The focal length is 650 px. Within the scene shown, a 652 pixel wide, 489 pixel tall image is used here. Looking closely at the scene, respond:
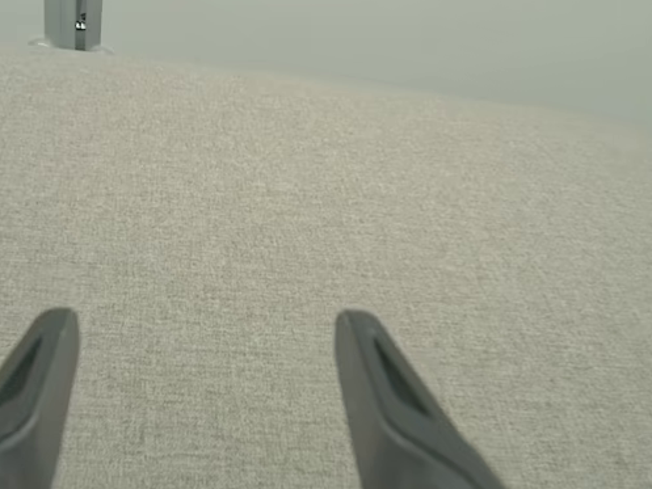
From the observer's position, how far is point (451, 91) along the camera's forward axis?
2.654 feet

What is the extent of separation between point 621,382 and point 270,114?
0.739 ft

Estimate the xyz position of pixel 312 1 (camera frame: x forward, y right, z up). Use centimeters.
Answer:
(72.1, -1.6, 26.1)

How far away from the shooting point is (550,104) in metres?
0.841

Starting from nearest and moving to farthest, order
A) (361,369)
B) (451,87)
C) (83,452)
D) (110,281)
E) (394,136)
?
(361,369) → (83,452) → (110,281) → (394,136) → (451,87)

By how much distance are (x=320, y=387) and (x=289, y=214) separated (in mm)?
97

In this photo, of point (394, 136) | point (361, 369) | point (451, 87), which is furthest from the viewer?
point (451, 87)

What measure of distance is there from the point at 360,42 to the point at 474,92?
0.501ft

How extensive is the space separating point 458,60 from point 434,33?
0.047 m

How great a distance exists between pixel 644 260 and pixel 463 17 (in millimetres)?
487

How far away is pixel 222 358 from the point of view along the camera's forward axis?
0.223 m

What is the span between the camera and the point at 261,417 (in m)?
0.211

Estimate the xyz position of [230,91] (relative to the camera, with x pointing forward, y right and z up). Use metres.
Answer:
(0.402, -0.059, 0.096)

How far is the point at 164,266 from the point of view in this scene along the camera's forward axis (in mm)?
250

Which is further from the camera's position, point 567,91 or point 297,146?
point 567,91

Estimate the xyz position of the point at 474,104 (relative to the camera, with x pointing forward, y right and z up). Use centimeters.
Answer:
(48.8, 10.1, 9.7)

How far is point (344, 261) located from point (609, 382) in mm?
111

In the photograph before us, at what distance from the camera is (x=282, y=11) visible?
719 millimetres

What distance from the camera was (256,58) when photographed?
741 mm

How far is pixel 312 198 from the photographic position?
12.33 inches

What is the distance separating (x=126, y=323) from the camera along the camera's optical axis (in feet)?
0.731

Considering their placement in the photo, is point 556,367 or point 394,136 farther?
point 394,136

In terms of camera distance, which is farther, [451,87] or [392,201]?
[451,87]
